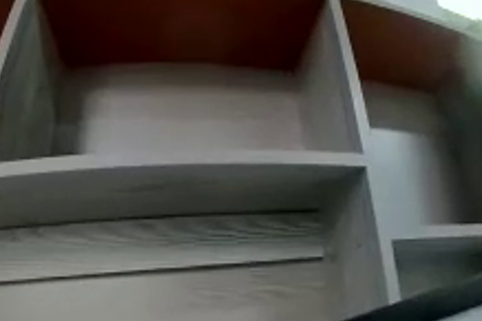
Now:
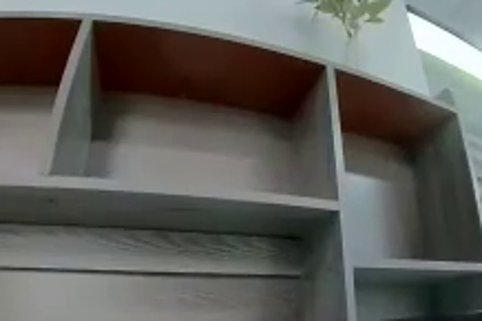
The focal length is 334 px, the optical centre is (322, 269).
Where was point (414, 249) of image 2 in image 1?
[459, 212]
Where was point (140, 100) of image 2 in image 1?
[110, 71]
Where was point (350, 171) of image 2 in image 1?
[373, 123]
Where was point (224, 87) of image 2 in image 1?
[208, 40]
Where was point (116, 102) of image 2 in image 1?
[81, 78]
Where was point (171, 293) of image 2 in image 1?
[166, 294]
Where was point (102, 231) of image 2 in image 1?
[76, 228]
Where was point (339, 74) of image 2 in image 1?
[345, 2]
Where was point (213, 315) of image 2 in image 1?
[220, 316]
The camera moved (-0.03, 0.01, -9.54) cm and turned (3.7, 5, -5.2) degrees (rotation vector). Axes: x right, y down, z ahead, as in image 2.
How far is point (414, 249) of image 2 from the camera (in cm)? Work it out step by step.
Match in image 1: (459, 212)
Lens distortion: too large to triangulate
Estimated depth: about 61.4 cm
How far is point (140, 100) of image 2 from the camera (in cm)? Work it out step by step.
Match in image 1: (110, 71)
Lens distortion: too large to triangulate
Estimated depth: about 43.8 cm
